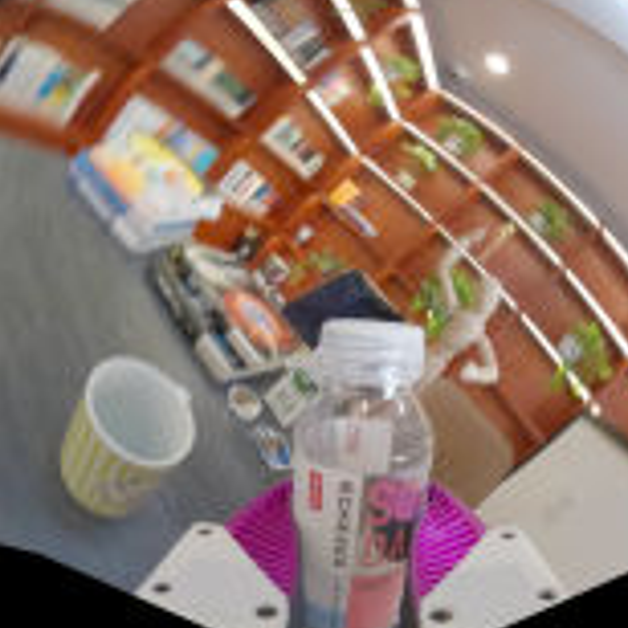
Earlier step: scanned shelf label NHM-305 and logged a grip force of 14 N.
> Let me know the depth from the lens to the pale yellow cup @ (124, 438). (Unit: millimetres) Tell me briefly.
About 231 mm.
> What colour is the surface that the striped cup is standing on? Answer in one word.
Grey
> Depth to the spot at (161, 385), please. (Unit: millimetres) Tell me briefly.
Close to 228 mm.
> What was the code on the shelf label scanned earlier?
NHM-305
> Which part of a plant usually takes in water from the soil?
The roots
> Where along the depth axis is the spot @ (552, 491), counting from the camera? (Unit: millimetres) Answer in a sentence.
It's about 779 mm away.
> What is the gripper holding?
A clear plastic bottle
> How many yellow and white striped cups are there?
Just one
